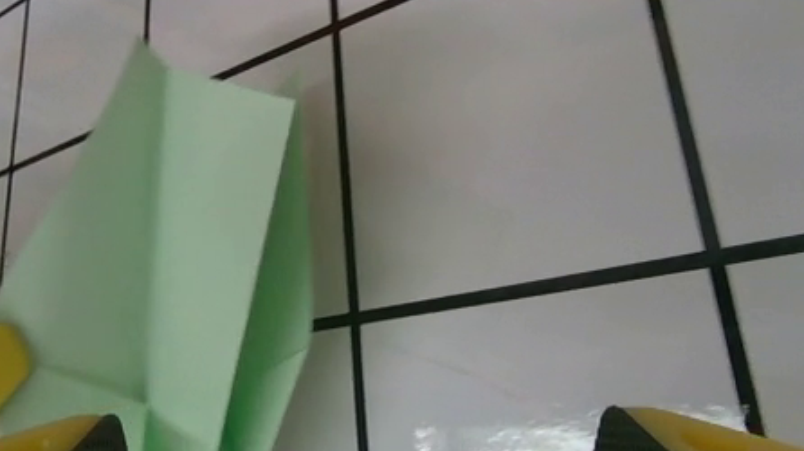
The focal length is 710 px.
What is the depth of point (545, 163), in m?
0.190
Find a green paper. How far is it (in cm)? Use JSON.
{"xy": [155, 294], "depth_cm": 18.5}
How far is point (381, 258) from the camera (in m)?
0.213
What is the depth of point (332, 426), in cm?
21.0
